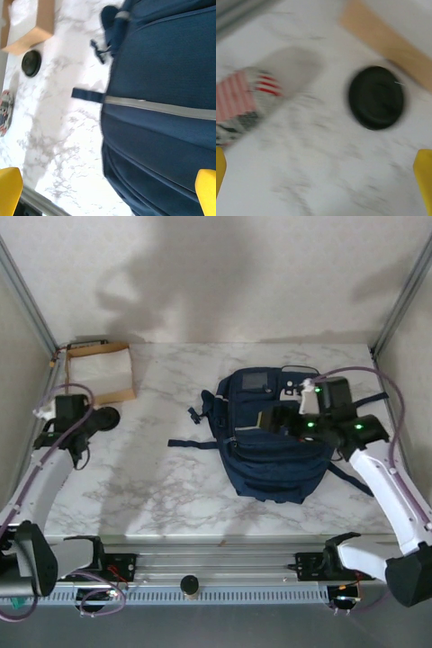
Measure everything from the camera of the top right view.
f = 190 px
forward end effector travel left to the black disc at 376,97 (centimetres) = 14.5
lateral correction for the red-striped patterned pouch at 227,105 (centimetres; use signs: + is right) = -9.2
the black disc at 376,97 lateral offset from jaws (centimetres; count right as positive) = +7.2
